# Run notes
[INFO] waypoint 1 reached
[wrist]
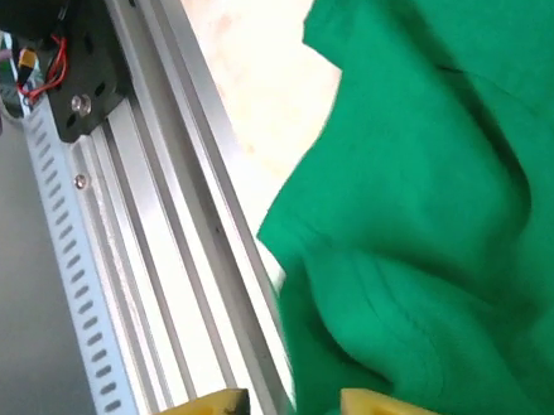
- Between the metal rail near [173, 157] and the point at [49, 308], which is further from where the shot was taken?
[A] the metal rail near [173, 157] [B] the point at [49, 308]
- [B]
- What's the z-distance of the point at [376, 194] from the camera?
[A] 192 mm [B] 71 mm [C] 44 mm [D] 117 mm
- [A]
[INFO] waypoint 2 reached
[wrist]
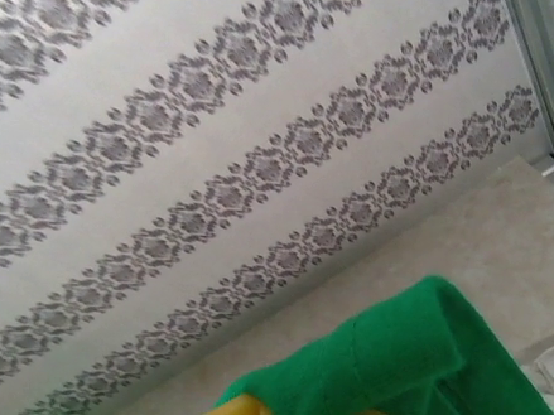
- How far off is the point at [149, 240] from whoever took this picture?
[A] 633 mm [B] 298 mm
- [A]
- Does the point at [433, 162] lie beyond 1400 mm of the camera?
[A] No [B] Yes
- [A]
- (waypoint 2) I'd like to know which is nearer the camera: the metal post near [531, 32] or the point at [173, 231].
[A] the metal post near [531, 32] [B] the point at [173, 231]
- [A]
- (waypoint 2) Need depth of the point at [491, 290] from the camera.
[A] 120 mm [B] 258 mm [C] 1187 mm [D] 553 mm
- [D]
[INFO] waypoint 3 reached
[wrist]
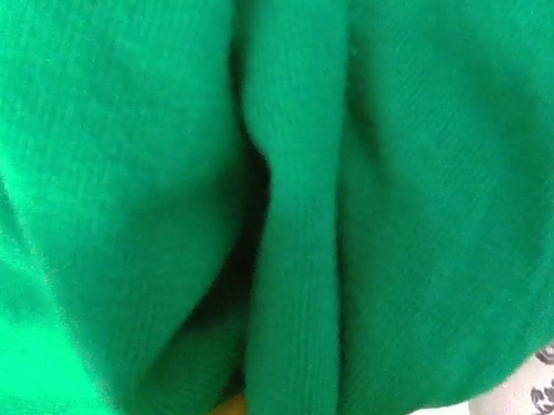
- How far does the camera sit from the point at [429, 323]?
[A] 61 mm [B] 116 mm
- [A]
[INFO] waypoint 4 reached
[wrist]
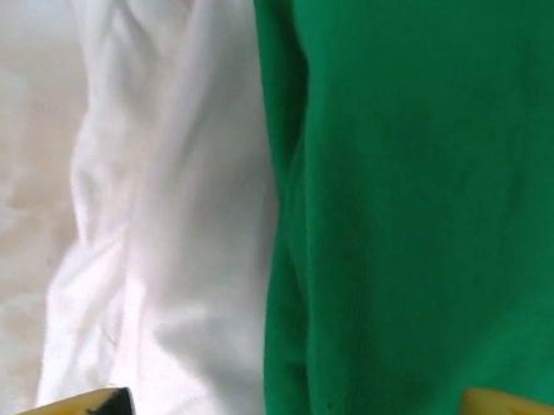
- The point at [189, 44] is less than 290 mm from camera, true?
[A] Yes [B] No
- [A]
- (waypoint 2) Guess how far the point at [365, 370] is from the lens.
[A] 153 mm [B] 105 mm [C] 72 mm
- [C]
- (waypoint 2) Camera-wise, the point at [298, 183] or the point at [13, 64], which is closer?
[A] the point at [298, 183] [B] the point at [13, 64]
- [B]
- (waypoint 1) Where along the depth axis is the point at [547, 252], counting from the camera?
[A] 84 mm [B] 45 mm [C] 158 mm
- [C]
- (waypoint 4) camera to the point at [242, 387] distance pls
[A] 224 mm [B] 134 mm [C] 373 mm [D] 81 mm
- [B]
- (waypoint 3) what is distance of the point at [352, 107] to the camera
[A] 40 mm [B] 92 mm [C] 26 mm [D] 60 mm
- [D]
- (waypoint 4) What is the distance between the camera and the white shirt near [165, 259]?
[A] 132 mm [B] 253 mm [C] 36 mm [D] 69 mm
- [A]
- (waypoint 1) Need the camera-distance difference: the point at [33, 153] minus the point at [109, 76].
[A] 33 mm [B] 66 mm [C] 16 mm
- [B]
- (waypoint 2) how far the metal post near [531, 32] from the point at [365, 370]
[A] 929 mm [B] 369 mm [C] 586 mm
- [C]
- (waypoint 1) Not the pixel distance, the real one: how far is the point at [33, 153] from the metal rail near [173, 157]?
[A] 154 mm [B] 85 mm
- [A]
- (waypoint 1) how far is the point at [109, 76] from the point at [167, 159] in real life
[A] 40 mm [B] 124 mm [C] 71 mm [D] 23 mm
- [C]
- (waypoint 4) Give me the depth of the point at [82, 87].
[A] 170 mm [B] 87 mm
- [A]
